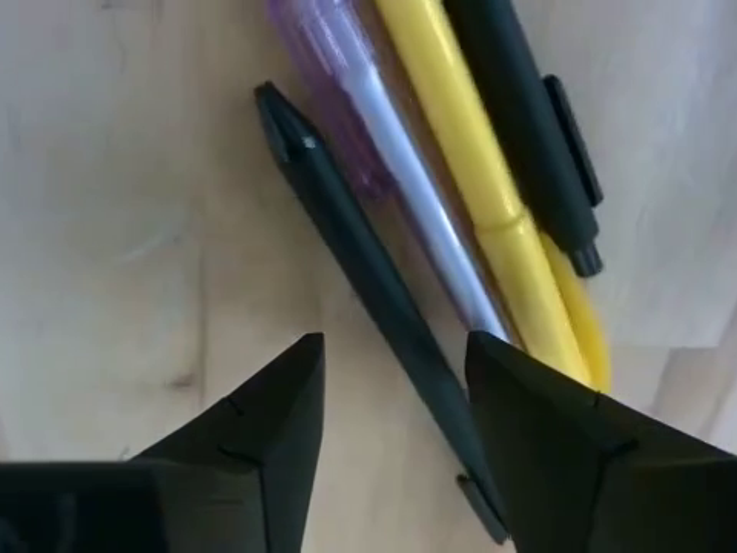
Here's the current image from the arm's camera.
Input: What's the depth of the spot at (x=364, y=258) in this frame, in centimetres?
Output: Measured from the camera, the spot at (x=364, y=258) is 10.0 centimetres away.
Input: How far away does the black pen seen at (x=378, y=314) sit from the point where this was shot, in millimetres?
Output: The depth of the black pen seen at (x=378, y=314) is 107 millimetres.
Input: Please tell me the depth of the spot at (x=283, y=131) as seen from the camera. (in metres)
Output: Measured from the camera, the spot at (x=283, y=131) is 0.088 metres away.
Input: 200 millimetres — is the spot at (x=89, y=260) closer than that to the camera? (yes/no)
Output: Yes.
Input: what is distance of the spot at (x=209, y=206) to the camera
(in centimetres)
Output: Measured from the camera, the spot at (x=209, y=206) is 9.8 centimetres away.
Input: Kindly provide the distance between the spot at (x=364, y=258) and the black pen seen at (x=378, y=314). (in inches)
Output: Measured in 3D, the distance from the spot at (x=364, y=258) to the black pen seen at (x=378, y=314) is 0.5 inches.
